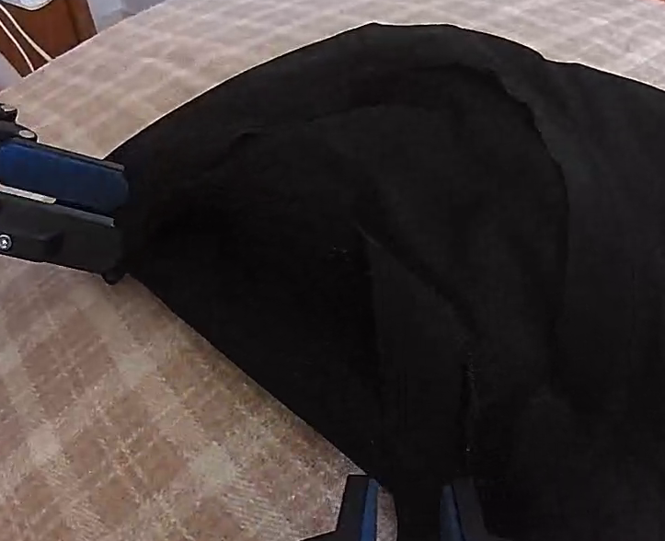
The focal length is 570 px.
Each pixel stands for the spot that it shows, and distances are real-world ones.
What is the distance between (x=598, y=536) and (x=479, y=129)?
145mm

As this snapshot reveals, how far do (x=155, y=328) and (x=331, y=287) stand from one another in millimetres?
68

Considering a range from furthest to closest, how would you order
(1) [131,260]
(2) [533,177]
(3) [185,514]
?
1. (1) [131,260]
2. (2) [533,177]
3. (3) [185,514]

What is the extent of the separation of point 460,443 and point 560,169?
0.10m

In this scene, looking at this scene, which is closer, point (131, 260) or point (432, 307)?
point (432, 307)

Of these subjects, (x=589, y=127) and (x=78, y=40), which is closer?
(x=589, y=127)

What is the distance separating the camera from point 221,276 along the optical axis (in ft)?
0.62

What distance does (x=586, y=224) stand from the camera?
16.5cm

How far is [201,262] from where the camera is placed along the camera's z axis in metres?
0.20

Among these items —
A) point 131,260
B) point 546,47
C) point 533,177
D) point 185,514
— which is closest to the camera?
point 185,514

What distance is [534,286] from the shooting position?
157 millimetres

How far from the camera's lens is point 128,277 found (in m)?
0.21

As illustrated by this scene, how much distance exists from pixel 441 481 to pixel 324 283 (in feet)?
0.23

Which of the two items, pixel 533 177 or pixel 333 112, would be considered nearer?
pixel 533 177

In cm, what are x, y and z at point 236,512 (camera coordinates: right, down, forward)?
(-2.7, 6.4, 14.2)

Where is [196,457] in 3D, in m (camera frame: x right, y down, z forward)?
(-0.041, 0.053, 0.155)

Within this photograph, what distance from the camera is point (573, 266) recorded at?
6.23 inches

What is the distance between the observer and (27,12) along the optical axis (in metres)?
1.29

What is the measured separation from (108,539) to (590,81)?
0.25m

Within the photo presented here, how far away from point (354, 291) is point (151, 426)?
0.248ft

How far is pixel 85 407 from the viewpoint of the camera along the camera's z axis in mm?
173

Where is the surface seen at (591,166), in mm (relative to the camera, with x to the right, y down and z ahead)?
(89, -38, 181)

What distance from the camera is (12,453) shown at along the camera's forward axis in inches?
6.49
